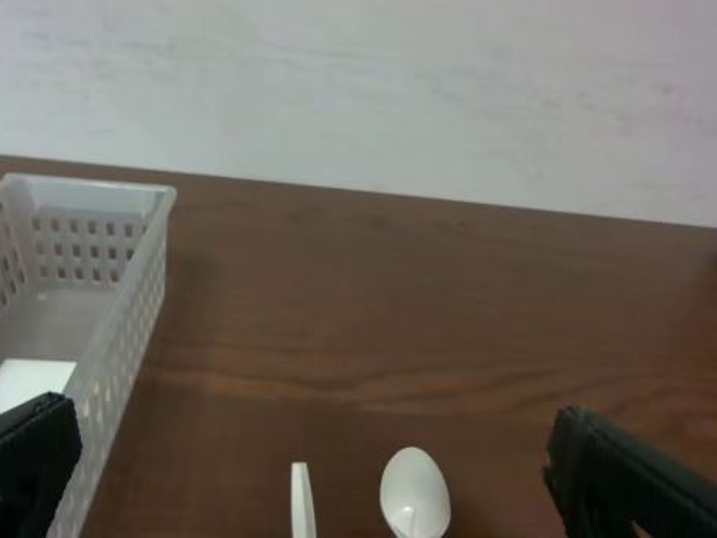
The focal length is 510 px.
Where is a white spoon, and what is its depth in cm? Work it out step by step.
Position in the image: (412, 485)
Endpoints: (381, 492), (447, 492)
Size in pixels = 447 − 381 = 66 px
Real size ≈ 3.6 cm
Depth = focal length × real size ÷ size in pixels = 510 × 3.6 ÷ 66 = 27.8 cm
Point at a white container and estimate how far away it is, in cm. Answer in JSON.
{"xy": [28, 283], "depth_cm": 38.5}
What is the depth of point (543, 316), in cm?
42.9
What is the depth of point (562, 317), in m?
0.430
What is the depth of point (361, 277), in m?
0.455
